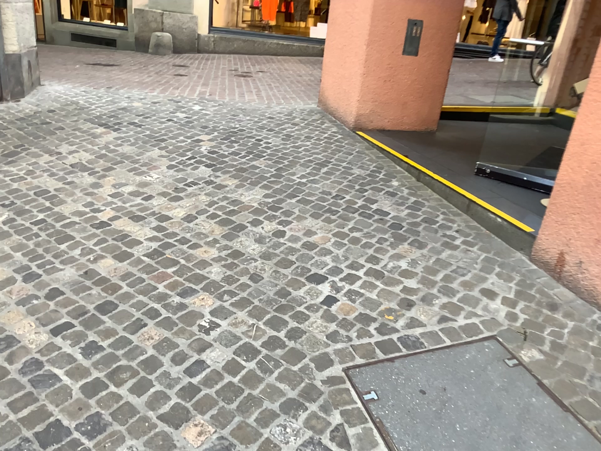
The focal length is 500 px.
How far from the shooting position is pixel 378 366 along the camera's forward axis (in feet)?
6.49

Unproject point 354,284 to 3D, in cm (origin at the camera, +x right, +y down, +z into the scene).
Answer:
(29, 29, 249)

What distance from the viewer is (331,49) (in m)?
4.93

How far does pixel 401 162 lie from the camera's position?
3967 millimetres

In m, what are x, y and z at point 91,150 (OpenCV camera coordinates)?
(-1.63, -0.60, 3.98)

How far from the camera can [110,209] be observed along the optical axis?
309cm

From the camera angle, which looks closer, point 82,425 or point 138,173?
point 82,425

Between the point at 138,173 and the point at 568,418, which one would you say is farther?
the point at 138,173

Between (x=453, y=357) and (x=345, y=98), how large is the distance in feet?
10.7

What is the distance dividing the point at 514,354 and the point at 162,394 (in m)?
1.42

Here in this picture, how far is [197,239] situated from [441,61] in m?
3.13

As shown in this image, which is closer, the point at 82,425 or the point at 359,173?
the point at 82,425

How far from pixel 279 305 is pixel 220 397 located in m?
0.59

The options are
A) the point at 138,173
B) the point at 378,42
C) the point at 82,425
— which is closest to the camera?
the point at 82,425

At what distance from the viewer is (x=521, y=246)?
289 cm

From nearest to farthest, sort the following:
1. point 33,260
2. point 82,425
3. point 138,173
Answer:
point 82,425
point 33,260
point 138,173

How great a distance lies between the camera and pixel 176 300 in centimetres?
230

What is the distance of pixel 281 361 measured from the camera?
197cm

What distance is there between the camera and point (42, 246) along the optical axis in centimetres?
268

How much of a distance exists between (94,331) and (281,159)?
223 cm

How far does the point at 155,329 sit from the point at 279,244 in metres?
0.92

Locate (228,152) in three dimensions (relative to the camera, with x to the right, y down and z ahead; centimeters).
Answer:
(-55, -59, 404)

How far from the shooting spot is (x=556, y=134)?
4.38 meters
